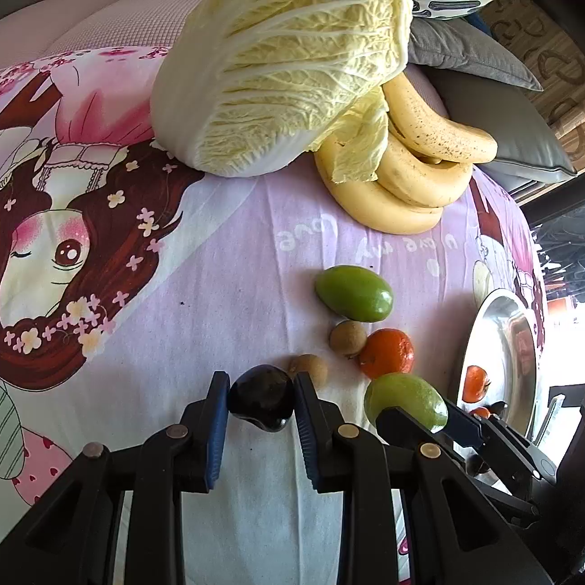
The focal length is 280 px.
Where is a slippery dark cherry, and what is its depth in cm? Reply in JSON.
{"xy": [262, 397], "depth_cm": 11.0}
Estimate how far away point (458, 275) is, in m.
0.241
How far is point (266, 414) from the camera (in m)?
0.109
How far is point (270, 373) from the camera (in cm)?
11.8
